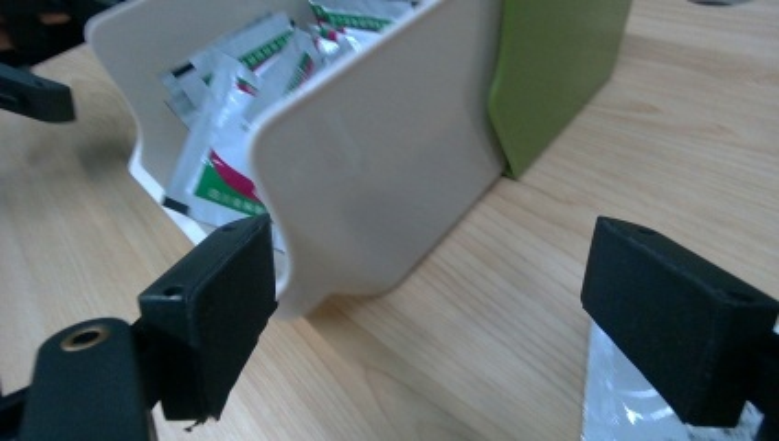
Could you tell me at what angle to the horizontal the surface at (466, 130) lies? 89°
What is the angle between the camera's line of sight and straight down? 41°
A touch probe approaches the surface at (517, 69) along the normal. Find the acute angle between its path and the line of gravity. 90°
